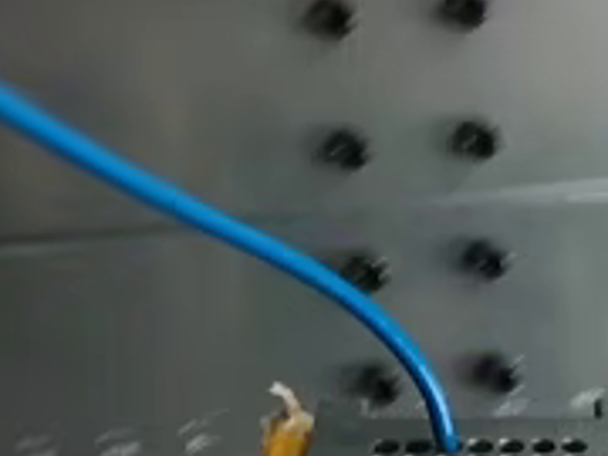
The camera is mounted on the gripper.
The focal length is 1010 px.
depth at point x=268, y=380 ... 26 cm.
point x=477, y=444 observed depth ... 12 cm.
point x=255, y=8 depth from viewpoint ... 24 cm.
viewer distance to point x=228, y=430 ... 26 cm.
